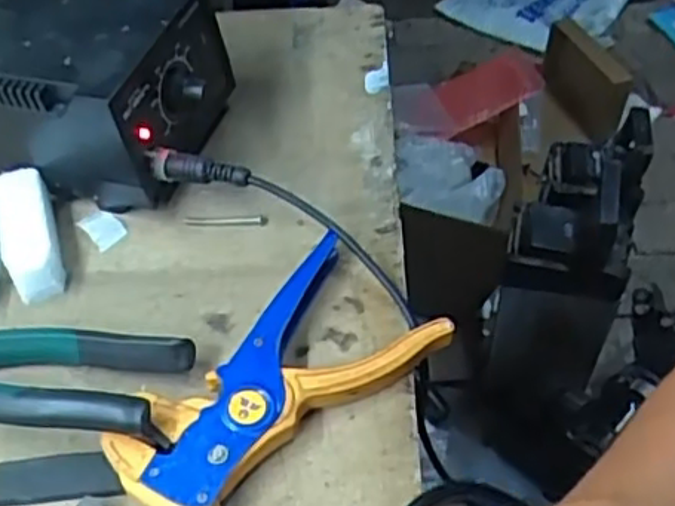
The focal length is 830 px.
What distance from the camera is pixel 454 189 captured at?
4.076 ft

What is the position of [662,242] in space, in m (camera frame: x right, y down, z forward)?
(0.531, -0.017, 1.371)

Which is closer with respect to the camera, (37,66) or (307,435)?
(307,435)

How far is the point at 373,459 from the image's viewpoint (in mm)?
390

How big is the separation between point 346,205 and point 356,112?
80 mm

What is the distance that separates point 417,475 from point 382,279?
0.350ft

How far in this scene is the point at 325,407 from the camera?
0.40 meters

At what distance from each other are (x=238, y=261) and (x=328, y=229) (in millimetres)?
57

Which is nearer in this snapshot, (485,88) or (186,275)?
(186,275)

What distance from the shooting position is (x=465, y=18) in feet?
5.67

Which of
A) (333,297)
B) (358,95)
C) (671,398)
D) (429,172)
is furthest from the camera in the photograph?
(429,172)

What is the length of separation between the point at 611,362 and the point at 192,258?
3.048 ft

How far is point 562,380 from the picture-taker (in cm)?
111.2

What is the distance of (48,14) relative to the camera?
18.94 inches

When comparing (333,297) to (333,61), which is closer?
(333,297)

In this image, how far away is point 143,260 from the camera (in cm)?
47.0

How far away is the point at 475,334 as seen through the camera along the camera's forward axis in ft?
4.38

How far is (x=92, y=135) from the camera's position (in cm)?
44.3

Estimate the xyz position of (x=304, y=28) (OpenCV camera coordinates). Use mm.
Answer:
(-23, -160, 593)

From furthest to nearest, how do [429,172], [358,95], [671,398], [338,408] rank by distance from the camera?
[429,172] > [358,95] > [338,408] > [671,398]

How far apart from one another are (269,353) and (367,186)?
0.14 m

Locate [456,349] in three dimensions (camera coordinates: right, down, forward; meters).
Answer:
(0.188, 0.153, 1.325)

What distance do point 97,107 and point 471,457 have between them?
33.74 inches
